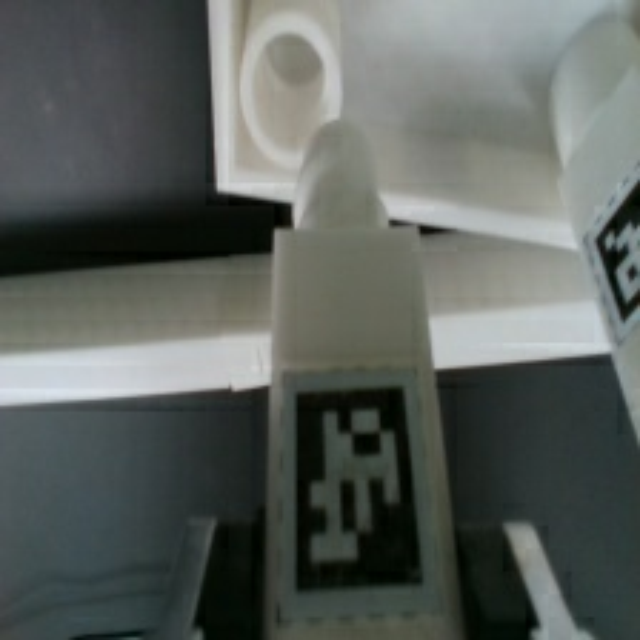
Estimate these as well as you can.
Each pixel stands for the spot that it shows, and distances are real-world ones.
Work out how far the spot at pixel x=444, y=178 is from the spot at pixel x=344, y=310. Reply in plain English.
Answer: Roughly 4.1 in.
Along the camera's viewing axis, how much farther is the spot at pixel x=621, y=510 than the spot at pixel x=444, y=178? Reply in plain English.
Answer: Around 5.4 in deeper.
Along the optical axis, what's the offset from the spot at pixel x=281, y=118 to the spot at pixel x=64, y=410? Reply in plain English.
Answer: Around 4.2 in, I think.
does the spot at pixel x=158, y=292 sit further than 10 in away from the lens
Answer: Nope
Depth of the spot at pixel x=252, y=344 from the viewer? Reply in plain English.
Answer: The camera is 7.8 in from the spot at pixel x=252, y=344.
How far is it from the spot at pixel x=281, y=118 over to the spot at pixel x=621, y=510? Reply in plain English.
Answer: Best guess: 11.4 in.
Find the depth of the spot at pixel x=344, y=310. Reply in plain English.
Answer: Looks like 3.3 in.
